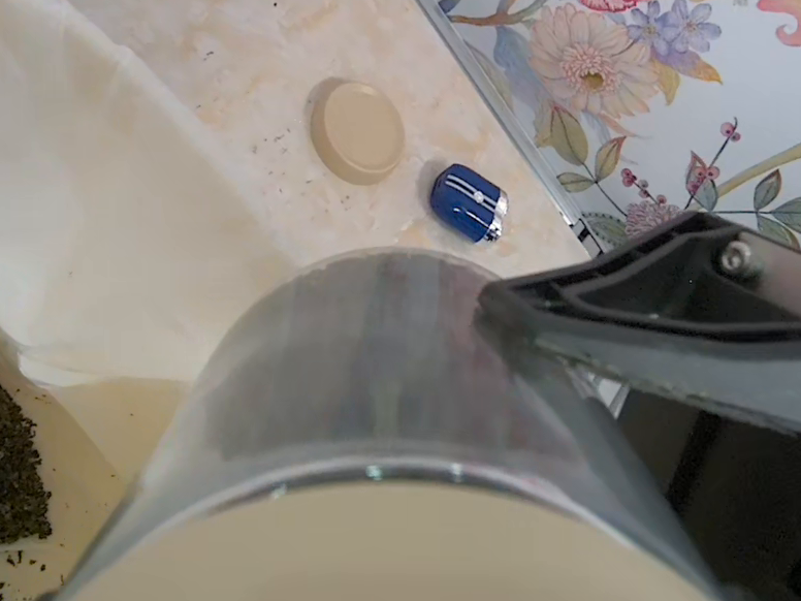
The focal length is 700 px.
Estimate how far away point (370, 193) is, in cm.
59.9
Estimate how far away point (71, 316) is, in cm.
26.0
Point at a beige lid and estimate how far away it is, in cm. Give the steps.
Position in the image: (355, 119)
Edge pixels: (357, 83), (357, 183)
Apparent span = 183 − 83 = 100 px
Physical span ≈ 8.5 cm
Distance from the camera = focal length × physical span / apparent span = 700 × 8.5 / 100 = 59.5 cm
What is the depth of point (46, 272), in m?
0.252
